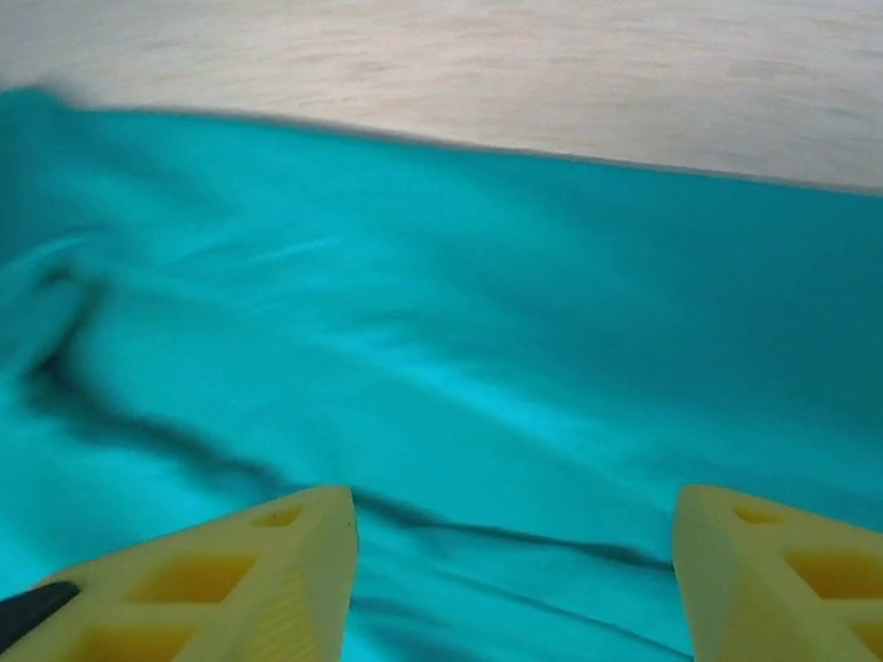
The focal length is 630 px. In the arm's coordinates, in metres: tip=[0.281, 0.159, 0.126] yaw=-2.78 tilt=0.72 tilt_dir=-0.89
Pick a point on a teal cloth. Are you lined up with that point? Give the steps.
Teal cloth: at (513, 345)
Where the gripper would land if lowered vertically: (604, 466)
Offset right in the picture ≈ -0.028 m
Offset up in the picture ≈ 0.038 m
Picture right, in the arm's axes = (cos(yaw), sin(yaw)) = (cos(-2.78), sin(-2.78)) = (-0.935, -0.354)
Picture up, in the arm's axes = (-sin(yaw), cos(yaw)) = (0.354, -0.935)
Move = offset right * picture right + offset up * picture up = -0.028 * (-0.935, -0.354) + 0.038 * (0.354, -0.935) = (0.040, -0.026) m
Goal = tip + move = (0.281, 0.159) + (0.040, -0.026) = (0.321, 0.133) m
Distance to move = sqrt(0.040^2 + (-0.026)^2) = 0.048 m
Lined up (within 0.02 m)? 0.048 >= 0.02, so no
